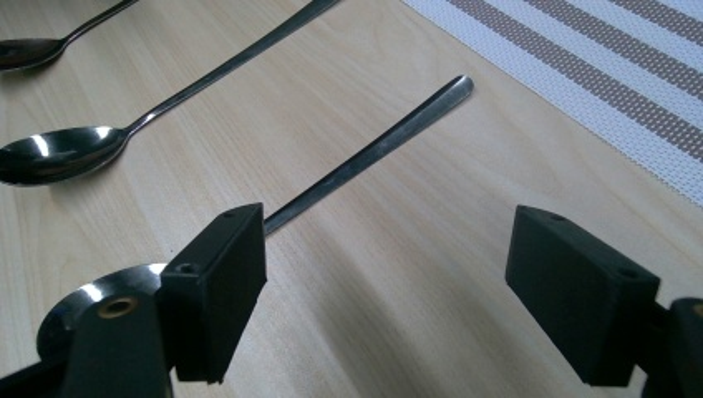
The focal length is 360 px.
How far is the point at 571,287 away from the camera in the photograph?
0.073m

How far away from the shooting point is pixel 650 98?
0.137 metres

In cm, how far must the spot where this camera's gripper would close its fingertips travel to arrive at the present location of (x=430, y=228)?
2.8

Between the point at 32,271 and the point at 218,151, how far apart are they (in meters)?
0.094

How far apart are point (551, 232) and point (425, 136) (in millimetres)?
77

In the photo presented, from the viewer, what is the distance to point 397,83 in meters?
0.160

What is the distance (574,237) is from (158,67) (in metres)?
0.207

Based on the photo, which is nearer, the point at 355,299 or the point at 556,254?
the point at 556,254

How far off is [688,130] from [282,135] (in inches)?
6.12

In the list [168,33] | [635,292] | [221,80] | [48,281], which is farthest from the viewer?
[168,33]

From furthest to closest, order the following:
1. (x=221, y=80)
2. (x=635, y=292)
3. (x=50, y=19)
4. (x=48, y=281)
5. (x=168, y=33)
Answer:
(x=50, y=19) → (x=168, y=33) → (x=221, y=80) → (x=48, y=281) → (x=635, y=292)

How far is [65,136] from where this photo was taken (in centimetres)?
16.3

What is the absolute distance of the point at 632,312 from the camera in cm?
6.2

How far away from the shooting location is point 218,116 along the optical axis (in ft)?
0.562

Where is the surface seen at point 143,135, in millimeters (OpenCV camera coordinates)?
(-101, -31, 175)

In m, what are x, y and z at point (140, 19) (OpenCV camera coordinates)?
(-0.126, -0.107, 0.213)

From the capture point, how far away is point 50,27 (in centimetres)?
22.4

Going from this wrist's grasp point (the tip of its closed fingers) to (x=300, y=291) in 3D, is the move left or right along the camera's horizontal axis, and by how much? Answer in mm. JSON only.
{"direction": "left", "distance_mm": 27}

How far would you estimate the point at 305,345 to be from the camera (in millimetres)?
123

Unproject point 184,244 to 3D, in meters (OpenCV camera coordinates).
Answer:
(-0.068, 0.019, 0.147)

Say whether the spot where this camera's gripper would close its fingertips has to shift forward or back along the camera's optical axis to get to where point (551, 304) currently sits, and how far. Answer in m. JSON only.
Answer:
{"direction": "back", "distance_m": 0.033}

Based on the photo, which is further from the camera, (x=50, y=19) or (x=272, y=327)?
(x=50, y=19)

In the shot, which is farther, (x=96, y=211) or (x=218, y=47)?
(x=218, y=47)

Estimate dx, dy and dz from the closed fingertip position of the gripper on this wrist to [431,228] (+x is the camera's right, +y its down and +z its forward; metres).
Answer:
(0.021, 0.004, 0.019)

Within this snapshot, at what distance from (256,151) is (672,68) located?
0.171 metres

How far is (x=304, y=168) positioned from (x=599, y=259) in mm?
110

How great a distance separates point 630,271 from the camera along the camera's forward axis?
0.064m
